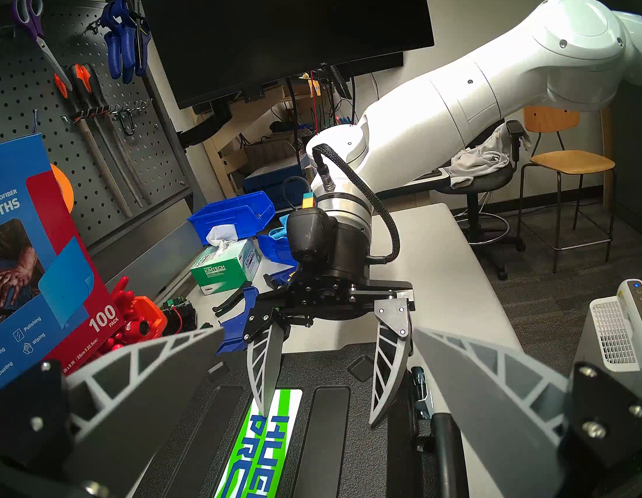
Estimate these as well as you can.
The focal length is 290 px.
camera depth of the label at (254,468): 17.2 centimeters
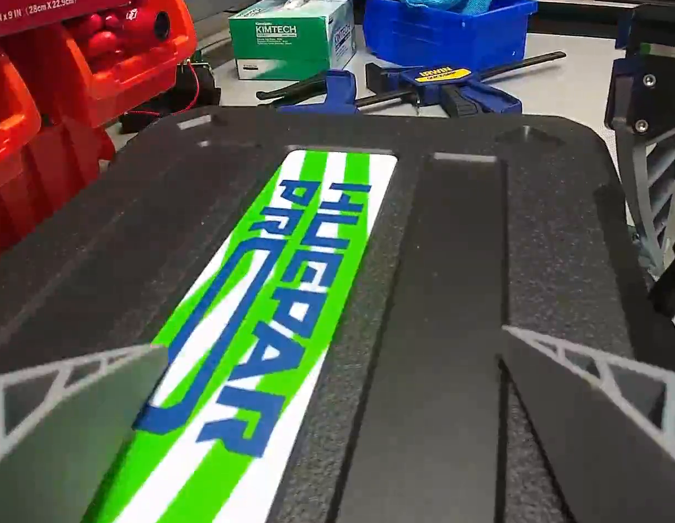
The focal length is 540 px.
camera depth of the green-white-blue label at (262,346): 12.6 centimeters
